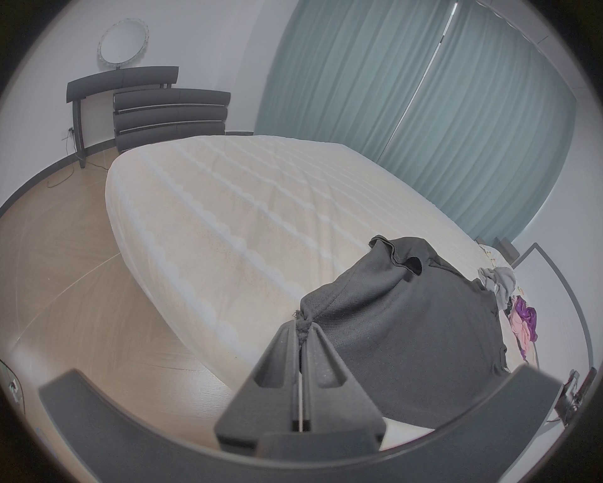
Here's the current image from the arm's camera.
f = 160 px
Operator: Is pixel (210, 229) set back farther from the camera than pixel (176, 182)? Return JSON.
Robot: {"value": false}
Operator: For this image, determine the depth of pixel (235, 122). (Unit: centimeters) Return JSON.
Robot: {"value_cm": 165.3}
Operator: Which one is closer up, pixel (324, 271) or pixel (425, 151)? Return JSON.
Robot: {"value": "pixel (324, 271)"}
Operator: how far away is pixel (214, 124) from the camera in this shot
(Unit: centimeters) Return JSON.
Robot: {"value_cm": 145.4}
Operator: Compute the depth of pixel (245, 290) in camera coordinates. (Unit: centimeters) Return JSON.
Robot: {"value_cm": 15.1}
